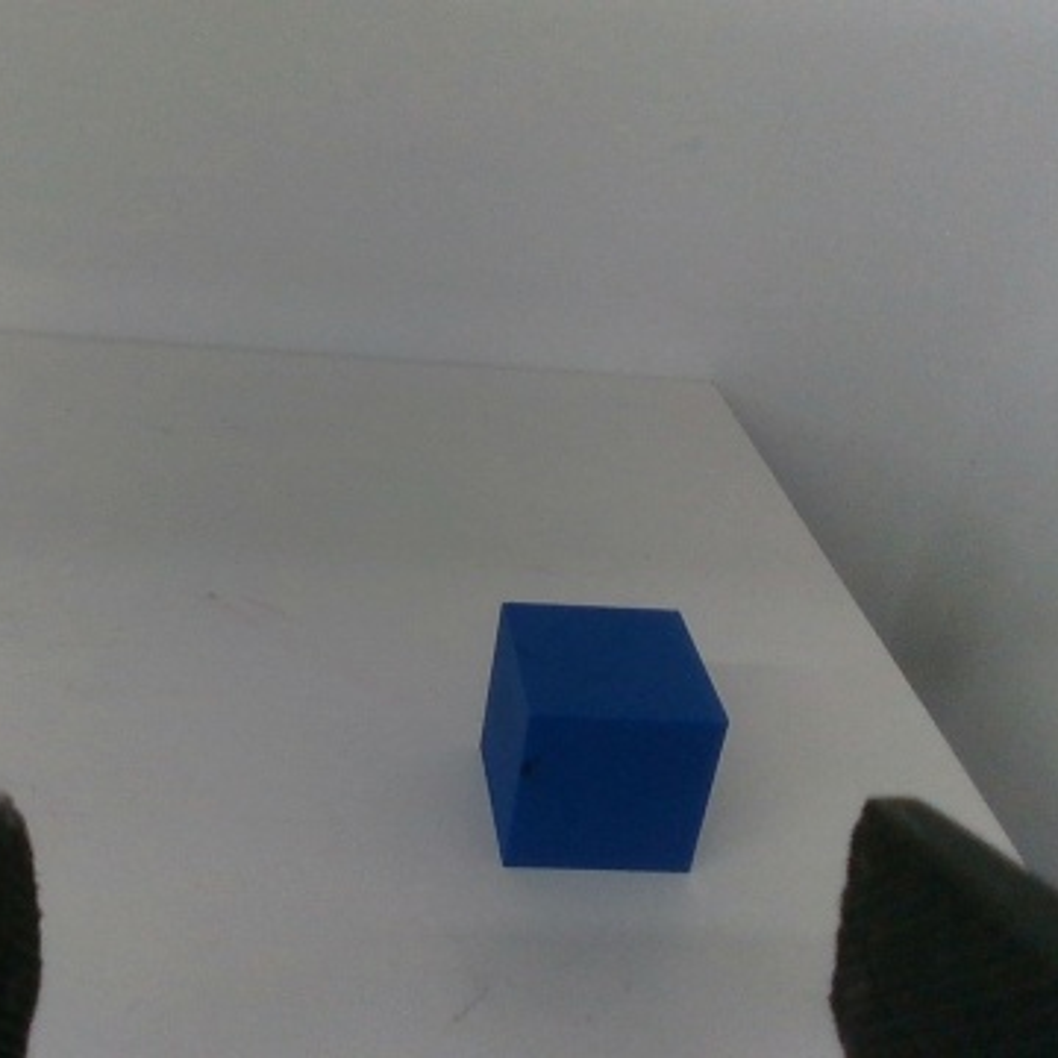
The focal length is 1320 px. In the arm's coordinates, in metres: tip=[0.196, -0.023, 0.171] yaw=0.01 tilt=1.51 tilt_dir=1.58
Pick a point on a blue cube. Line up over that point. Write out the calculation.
Blue cube: at (601, 733)
Going straight down, the gripper lands: below the picture
Offset right in the picture ≈ 0.053 m
Offset up in the picture ≈ 0.180 m
Picture right, in the arm's axes = (cos(yaw), sin(yaw)) = (cos(0.01), sin(0.01)) = (1.000, 0.010)
Picture up, in the arm's axes = (-sin(yaw), cos(yaw)) = (-0.010, 1.000)
Move = offset right × picture right + offset up × picture up = 0.053 × (1.000, 0.010) + 0.180 × (-0.010, 1.000) = (0.051, 0.181) m
New position = tip + move = (0.196, -0.023) + (0.051, 0.181) = (0.247, 0.158) m
Distance to move = √(0.051² + 0.181²) = 0.188 m
Lined up to begin with (within 0.02 m)? 0.188 ≥ 0.02, so no
